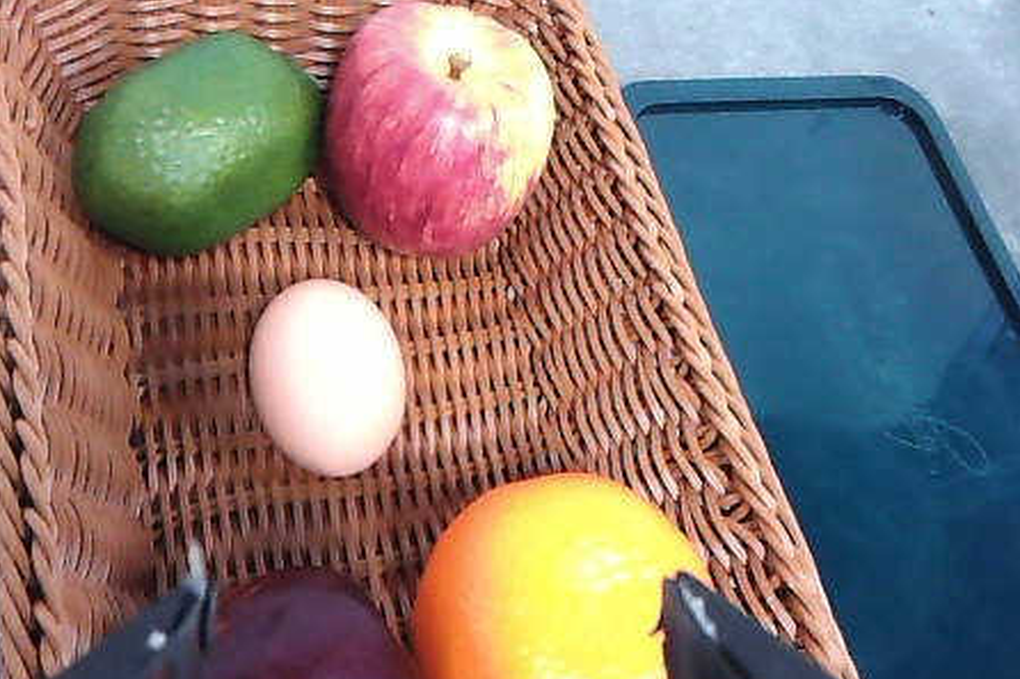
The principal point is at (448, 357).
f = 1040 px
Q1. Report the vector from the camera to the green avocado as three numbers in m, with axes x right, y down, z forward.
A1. -0.069, -0.061, 0.291

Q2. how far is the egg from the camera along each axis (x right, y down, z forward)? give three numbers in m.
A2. -0.032, 0.006, 0.282

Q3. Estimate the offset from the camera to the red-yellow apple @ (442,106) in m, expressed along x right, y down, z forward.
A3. -0.002, -0.072, 0.297

